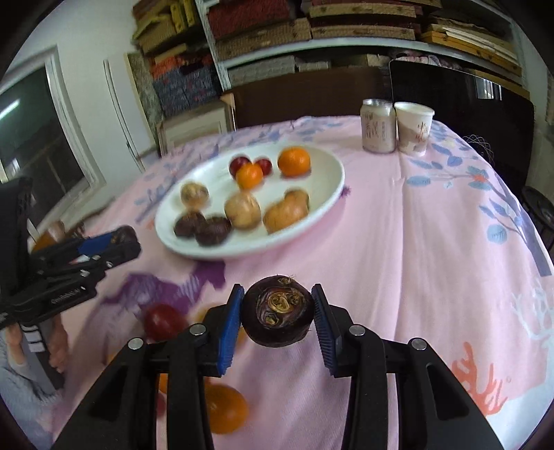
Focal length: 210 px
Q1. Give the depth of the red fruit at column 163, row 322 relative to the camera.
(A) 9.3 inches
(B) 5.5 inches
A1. B

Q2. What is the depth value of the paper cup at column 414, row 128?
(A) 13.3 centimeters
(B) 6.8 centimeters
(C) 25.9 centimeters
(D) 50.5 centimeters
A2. C

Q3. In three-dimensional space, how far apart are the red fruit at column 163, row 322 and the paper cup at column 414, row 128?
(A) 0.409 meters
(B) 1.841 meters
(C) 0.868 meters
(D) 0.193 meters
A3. A

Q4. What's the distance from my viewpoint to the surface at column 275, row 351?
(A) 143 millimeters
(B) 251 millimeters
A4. A

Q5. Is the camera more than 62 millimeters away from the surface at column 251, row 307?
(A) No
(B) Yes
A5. B

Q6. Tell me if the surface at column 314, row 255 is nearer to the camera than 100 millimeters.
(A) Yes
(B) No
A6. B

